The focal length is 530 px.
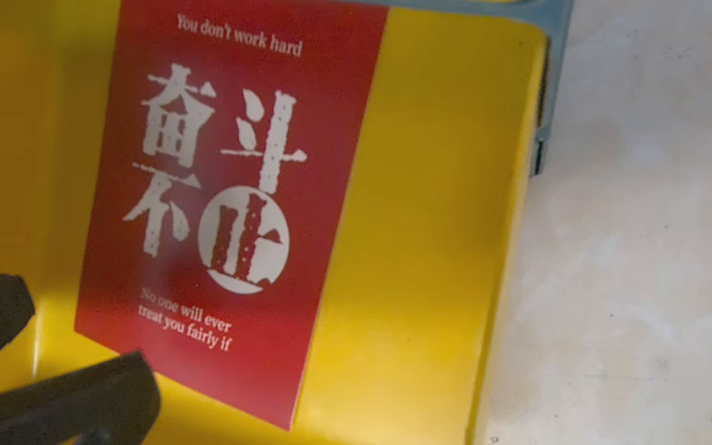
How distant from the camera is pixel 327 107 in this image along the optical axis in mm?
177

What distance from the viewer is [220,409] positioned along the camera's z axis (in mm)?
199

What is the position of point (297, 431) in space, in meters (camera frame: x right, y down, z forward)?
(-0.020, 0.069, 0.190)

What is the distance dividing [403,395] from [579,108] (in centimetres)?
13.6

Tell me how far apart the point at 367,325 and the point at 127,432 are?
0.276ft

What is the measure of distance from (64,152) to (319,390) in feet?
0.425

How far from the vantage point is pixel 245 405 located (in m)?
0.195

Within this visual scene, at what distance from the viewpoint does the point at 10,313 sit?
162mm

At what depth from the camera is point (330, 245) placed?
0.596ft

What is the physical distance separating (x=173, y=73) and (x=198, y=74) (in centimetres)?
1.0

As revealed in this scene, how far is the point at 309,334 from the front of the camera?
7.33 inches

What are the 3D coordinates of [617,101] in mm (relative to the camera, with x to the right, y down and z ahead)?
(112, -47, 219)

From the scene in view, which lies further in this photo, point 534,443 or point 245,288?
point 534,443

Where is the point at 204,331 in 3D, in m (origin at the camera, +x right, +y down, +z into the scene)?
(-0.054, 0.037, 0.199)

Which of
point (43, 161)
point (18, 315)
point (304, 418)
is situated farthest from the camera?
point (43, 161)

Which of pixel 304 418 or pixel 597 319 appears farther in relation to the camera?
pixel 597 319

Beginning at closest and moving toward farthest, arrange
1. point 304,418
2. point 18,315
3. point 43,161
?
point 18,315, point 304,418, point 43,161

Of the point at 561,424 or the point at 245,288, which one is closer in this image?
the point at 245,288

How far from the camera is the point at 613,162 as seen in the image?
0.217 metres

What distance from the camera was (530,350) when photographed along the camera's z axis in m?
0.223

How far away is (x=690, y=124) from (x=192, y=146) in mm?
196

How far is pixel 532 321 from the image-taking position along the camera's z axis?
0.224 m

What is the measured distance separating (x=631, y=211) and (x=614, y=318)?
4.2 centimetres
